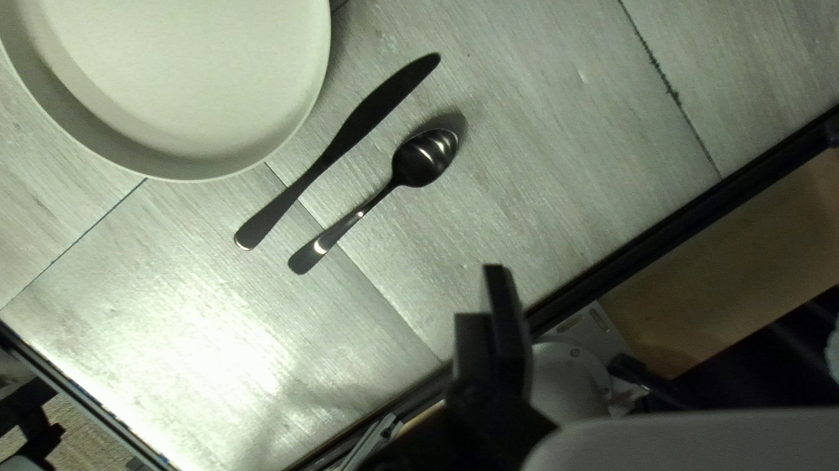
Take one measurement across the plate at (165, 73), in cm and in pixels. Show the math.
Actual size ≈ 22.7 cm
Opposite edges: (29, 90), (319, 90)
Size in pixels = 319 − 29 = 290 px
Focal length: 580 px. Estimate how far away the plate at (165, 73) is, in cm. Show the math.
Distance = focal length × actual size / size in pixels = 580 × 22.7 / 290 = 45.4 cm
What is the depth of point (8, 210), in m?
0.510
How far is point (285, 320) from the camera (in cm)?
55.8
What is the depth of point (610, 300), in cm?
55.3
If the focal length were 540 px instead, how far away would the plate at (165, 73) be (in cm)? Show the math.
Distance = focal length × actual size / size in pixels = 540 × 22.7 / 290 = 42.3 cm
